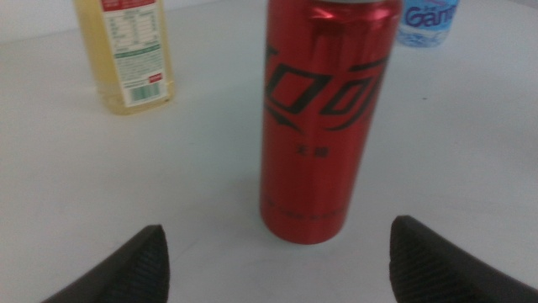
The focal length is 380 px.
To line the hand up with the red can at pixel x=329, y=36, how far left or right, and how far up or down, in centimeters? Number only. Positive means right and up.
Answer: (+2.0, +6.1)
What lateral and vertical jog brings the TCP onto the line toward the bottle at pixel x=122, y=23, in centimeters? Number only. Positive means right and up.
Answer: (-11.2, +5.9)
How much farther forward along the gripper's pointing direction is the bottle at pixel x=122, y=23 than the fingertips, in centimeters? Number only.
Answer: 19.8
